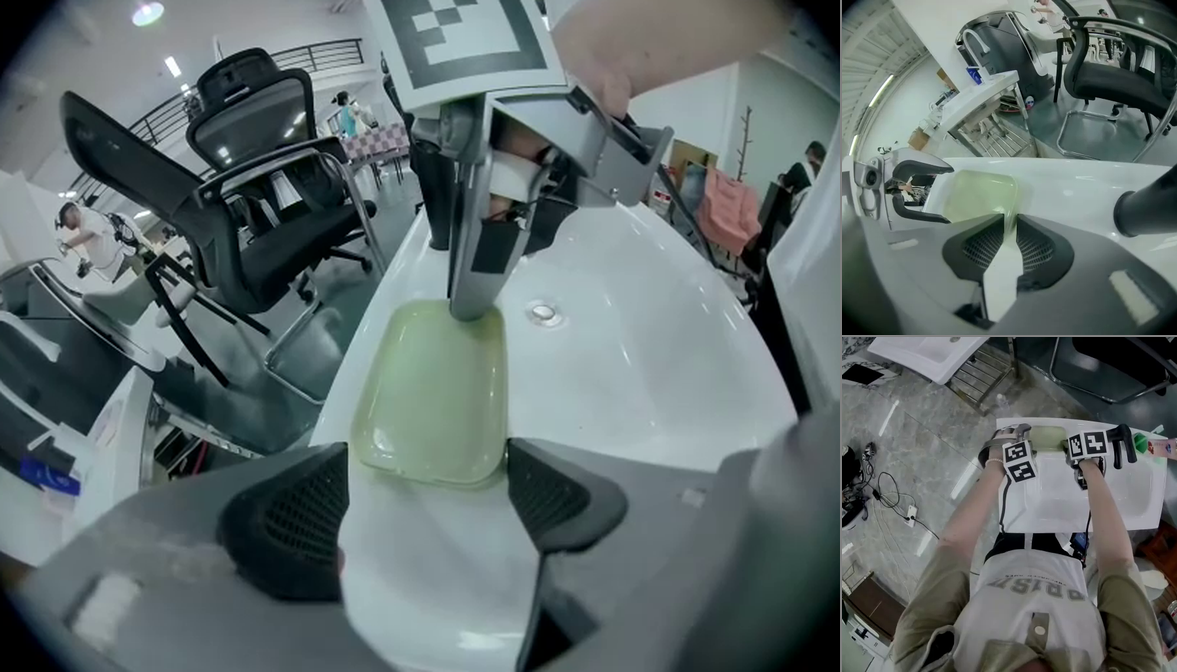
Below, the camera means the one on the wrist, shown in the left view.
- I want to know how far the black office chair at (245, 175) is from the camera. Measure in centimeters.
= 27.1
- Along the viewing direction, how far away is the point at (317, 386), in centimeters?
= 72.4
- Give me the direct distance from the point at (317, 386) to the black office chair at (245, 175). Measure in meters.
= 0.651
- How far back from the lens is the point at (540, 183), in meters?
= 0.078
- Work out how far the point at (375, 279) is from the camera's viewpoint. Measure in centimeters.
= 109.4
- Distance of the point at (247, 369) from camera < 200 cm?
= yes
